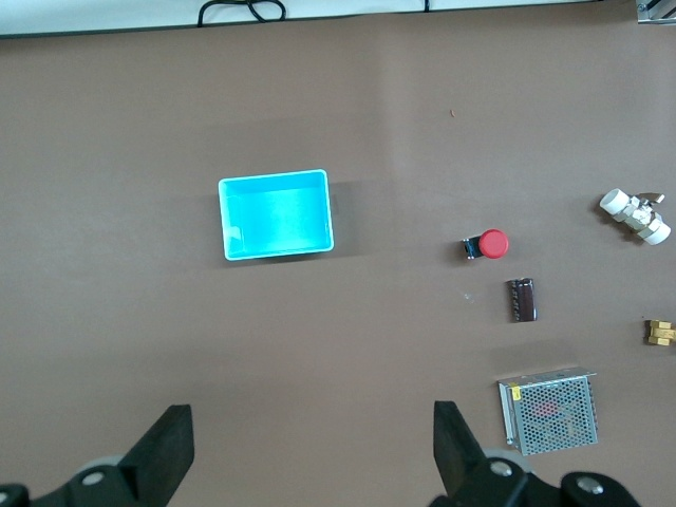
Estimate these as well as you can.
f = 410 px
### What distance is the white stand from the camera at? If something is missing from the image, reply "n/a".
n/a

### Locate the cyan box with one point. If something is missing from the image, reply "n/a".
(x=276, y=251)

